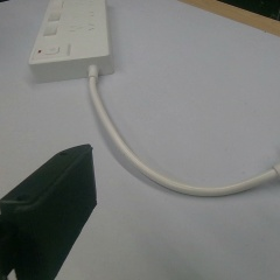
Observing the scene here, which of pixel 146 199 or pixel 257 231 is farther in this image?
pixel 146 199

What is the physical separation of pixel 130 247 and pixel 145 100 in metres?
0.147

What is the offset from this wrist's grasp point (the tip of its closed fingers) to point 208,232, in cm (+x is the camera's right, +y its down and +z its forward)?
(2.1, 5.3, 4.8)

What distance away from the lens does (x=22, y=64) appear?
0.327 meters

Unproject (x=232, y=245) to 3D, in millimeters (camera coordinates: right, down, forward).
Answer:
(58, 66, 151)

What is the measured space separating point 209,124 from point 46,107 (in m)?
0.160

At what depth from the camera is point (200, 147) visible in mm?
209

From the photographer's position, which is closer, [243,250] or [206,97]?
[243,250]

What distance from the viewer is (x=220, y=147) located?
0.679ft

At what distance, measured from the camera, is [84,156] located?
85 millimetres

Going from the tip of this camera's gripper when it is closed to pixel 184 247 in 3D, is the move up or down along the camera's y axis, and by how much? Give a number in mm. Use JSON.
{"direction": "down", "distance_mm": 60}

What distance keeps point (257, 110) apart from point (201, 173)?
96mm

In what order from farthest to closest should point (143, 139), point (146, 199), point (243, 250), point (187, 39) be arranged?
point (187, 39), point (143, 139), point (146, 199), point (243, 250)

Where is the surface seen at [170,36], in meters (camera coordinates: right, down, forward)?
(0.044, -0.146, 0.355)

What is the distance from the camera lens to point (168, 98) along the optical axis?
258mm

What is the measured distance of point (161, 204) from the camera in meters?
0.176

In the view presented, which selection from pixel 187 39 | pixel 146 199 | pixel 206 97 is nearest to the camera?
pixel 146 199

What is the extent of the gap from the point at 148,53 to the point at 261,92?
151 mm

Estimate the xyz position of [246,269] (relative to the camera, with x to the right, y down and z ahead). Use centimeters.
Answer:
(6.2, 7.6, 14.1)

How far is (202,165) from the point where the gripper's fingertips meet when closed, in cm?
9.1

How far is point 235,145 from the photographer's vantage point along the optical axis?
0.207 m

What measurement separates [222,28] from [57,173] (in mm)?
367

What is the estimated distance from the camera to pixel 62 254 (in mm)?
74

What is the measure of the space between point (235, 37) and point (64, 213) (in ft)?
1.146

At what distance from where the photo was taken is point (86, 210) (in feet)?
0.289

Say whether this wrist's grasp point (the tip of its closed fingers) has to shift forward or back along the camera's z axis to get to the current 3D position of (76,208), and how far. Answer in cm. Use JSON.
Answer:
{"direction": "back", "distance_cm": 3.0}
